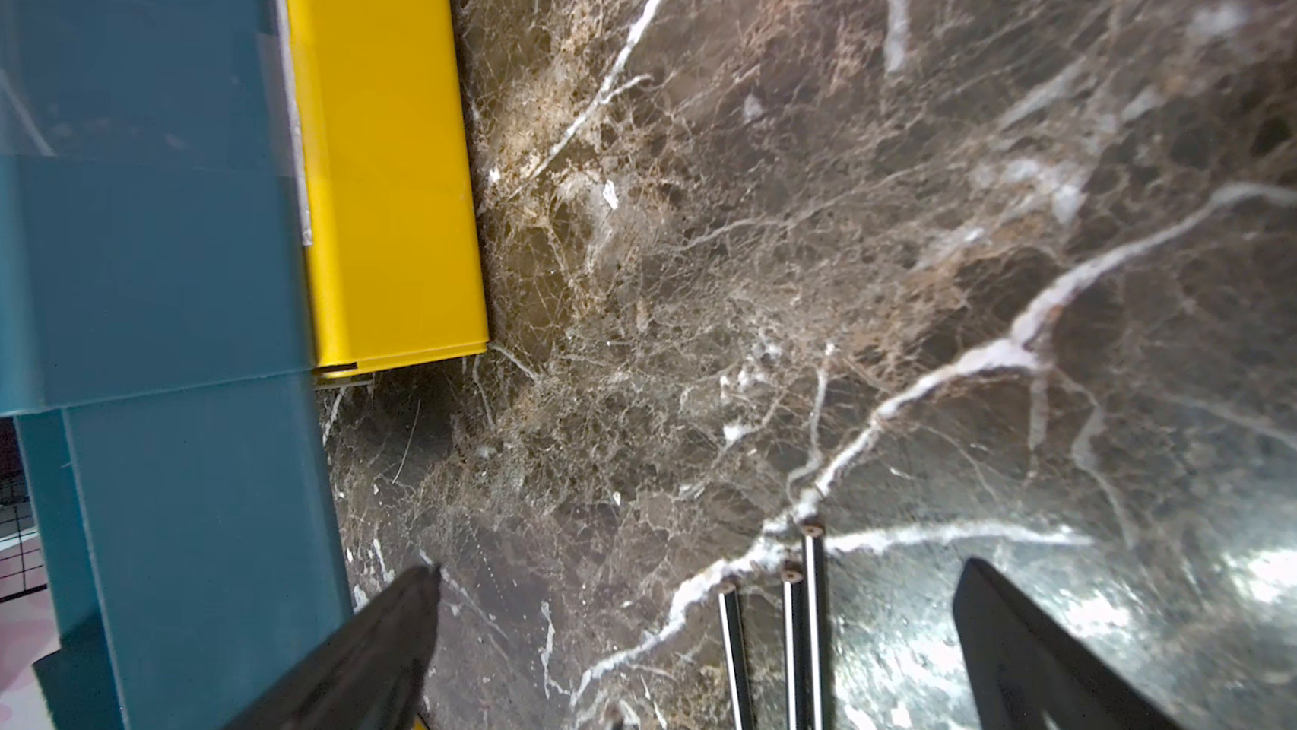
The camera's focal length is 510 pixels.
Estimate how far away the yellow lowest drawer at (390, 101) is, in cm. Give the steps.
Real span: about 7.0 cm
Edge pixels: (297, 112), (459, 94)
Apparent span = sqrt((459 - 297)^2 + (112 - 94)^2) = 163 px
Depth = focal length * real span / apparent span = 510 * 7.0 / 163 = 21.9 cm
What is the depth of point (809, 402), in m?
0.168
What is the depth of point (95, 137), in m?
0.146
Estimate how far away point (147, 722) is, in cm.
14.7
